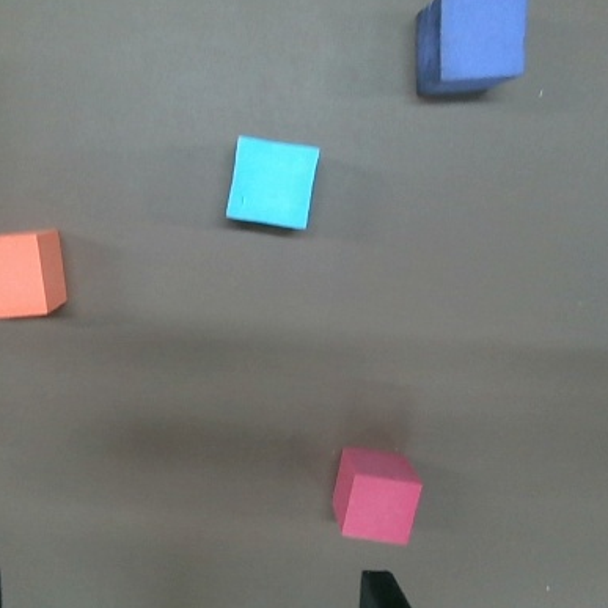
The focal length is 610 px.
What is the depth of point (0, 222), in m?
0.520
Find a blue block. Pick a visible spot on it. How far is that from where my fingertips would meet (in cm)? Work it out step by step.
Where the fingertips would meet: pixel (183, 584), depth ≈ 16.4 cm
Blue block: pixel (473, 29), depth ≈ 42.0 cm
Ahead = object depth − fingertip depth = 42.0 − 16.4 = 25.6 cm
Right of the fingertips ≈ 18.6 cm
Down from the fingertips ≈ -28.9 cm
Total distance = √(ahead² + right² + down²) = √(25.6² + 18.6² + (-28.9)²) = 42.9 cm
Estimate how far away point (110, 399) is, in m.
0.559
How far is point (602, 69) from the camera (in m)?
0.480
